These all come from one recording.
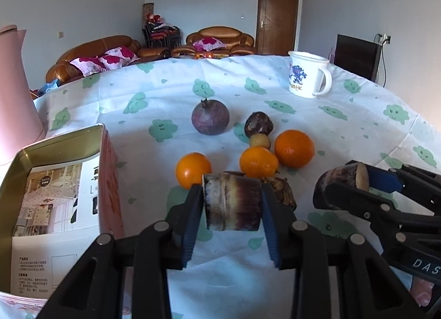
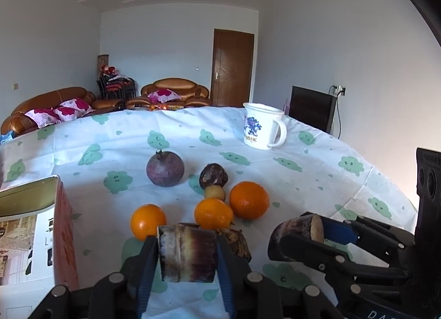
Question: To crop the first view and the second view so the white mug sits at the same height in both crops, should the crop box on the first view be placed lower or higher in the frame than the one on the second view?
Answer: higher

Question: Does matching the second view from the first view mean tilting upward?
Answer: yes

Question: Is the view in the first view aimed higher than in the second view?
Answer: no

